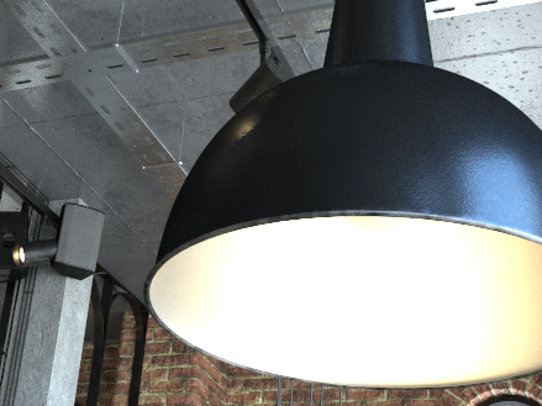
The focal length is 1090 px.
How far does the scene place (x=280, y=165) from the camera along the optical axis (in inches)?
43.4

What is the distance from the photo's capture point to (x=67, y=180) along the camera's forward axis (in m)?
4.15

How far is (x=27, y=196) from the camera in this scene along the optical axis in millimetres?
3920

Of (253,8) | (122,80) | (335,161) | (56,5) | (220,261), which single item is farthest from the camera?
(122,80)

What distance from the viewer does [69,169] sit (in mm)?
4072

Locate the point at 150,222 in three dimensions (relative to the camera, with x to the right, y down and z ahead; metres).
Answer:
(-0.50, 0.08, 4.44)

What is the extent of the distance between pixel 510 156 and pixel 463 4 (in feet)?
5.99

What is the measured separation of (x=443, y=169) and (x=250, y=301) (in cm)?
48

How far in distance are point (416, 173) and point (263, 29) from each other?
1939 mm

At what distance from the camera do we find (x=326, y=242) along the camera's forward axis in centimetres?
153

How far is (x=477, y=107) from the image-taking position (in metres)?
1.15

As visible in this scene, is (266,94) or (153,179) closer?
(266,94)

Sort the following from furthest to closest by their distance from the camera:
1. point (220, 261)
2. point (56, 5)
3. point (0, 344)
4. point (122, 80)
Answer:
point (0, 344), point (122, 80), point (56, 5), point (220, 261)

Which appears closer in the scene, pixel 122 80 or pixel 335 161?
pixel 335 161

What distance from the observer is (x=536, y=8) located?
10.1 feet

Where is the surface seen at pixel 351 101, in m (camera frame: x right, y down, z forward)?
(0.08, -0.10, 1.14)

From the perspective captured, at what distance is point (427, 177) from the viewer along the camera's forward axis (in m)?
1.07

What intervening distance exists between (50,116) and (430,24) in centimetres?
136

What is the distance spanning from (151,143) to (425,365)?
2.49 metres

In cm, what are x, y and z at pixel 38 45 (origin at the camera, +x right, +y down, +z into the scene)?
(-68, -46, 311)

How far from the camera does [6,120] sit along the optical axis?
12.4ft

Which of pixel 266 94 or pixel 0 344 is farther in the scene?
pixel 0 344

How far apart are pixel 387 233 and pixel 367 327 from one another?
0.43ft
